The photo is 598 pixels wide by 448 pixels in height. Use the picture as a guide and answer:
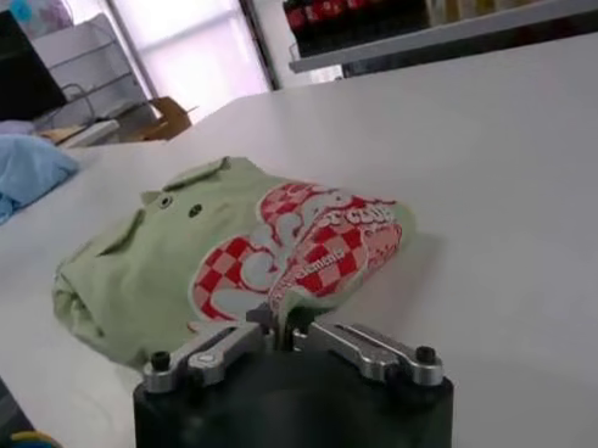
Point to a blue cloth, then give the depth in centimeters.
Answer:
[4,171], 69.5 centimeters

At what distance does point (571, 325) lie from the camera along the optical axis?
7.76 inches

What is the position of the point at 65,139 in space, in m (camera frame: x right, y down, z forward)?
(-0.731, -0.265, 1.209)

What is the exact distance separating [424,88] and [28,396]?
504 millimetres

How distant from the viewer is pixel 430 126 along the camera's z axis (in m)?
0.416

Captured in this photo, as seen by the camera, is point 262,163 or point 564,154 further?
point 262,163

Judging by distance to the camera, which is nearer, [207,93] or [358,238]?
[358,238]

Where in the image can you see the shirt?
(180,251)

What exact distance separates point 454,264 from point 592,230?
7.5cm

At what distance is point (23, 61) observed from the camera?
51.11 inches

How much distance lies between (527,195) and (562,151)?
57 millimetres

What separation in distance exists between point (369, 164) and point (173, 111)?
2.662 metres

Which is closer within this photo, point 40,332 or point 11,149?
point 40,332

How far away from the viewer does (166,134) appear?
107.12 inches

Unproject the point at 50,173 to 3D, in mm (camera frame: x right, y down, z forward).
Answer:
(-472, -96, 732)

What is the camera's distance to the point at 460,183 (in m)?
0.321

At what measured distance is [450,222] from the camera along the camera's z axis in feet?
0.943

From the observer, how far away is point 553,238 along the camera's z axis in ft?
0.804

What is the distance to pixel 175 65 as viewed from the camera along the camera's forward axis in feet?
8.683
